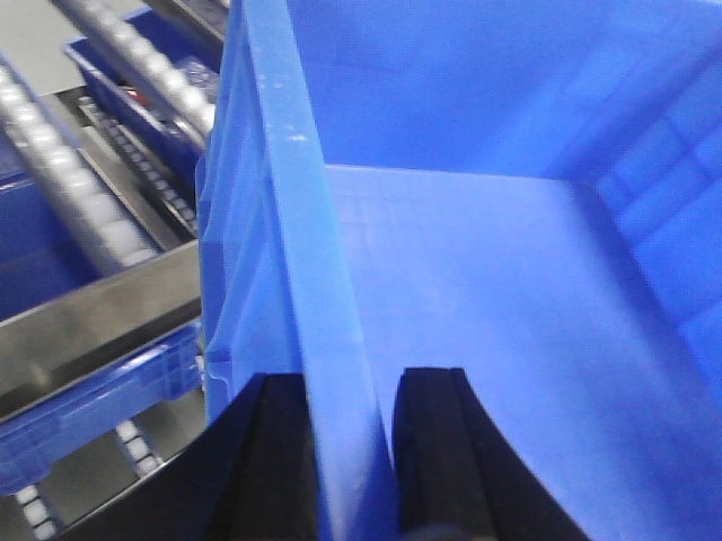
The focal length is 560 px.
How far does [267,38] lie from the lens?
16.1 cm

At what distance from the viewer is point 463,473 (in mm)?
80

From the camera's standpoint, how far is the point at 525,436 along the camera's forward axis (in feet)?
1.03

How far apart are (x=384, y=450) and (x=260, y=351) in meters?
0.07

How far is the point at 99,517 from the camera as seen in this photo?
0.07 m

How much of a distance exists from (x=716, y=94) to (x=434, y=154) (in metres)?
0.18

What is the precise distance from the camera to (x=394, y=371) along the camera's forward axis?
308 mm

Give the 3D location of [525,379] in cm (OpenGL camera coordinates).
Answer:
(10.6, -7.9, -33.4)

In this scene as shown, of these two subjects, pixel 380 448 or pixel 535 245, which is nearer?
pixel 380 448

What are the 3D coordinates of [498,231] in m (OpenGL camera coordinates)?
(0.105, 0.010, -0.390)

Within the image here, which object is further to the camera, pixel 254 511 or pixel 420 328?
pixel 420 328

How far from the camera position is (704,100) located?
1.176 ft

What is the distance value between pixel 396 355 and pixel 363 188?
116 mm

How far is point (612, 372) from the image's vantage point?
35.8cm

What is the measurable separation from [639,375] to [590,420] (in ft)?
0.19

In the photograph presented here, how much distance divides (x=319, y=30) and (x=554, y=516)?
0.809 ft

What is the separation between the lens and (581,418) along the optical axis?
332 millimetres

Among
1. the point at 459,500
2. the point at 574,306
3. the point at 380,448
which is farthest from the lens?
the point at 574,306

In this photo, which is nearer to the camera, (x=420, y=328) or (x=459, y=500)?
(x=459, y=500)

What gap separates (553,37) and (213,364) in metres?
0.25

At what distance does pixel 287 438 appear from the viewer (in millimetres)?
95

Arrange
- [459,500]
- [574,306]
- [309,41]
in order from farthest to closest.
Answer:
[574,306], [309,41], [459,500]

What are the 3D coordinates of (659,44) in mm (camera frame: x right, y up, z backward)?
(186, 120, -335)
